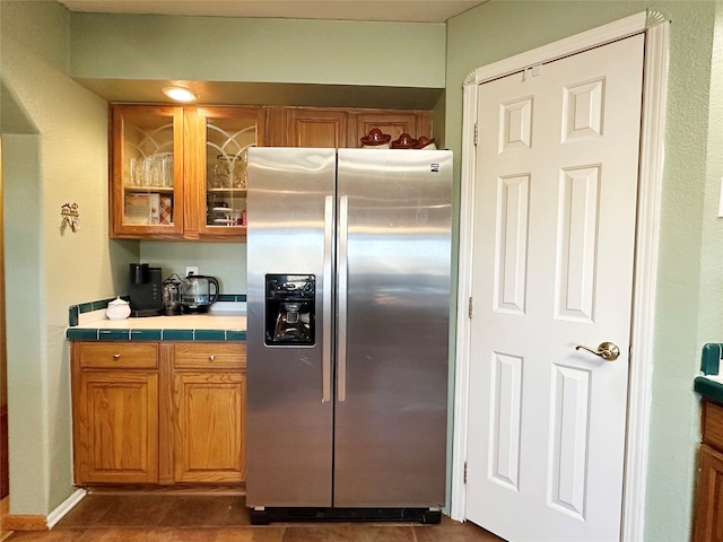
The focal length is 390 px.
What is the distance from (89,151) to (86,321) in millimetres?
912

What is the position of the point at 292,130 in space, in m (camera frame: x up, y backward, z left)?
(0.82, -2.25, 0.40)

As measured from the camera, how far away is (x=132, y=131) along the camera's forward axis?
7.50ft

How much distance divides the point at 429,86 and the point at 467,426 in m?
1.68

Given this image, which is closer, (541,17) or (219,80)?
(541,17)

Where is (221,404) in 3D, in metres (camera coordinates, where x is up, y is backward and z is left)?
(-0.69, -2.00, 0.72)

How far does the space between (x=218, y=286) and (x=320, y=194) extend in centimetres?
120

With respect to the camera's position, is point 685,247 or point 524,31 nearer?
point 685,247

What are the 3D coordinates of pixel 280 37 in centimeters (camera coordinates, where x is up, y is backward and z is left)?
(117, -194, 40)

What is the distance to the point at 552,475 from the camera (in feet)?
5.30

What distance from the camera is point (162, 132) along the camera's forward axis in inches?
89.8

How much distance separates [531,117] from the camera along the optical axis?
5.33 ft

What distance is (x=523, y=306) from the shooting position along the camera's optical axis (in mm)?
1659

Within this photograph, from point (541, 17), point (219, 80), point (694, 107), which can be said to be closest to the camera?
point (694, 107)

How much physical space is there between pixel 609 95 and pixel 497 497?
1.74 meters

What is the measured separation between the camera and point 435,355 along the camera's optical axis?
1789mm

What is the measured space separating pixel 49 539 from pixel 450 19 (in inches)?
121

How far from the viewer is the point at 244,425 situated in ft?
6.57

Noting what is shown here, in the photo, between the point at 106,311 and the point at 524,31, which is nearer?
the point at 524,31

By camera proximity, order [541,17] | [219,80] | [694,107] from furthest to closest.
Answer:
1. [219,80]
2. [541,17]
3. [694,107]

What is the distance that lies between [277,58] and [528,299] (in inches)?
65.8

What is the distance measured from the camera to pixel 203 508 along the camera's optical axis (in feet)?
6.49

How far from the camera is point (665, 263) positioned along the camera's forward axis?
53.2 inches
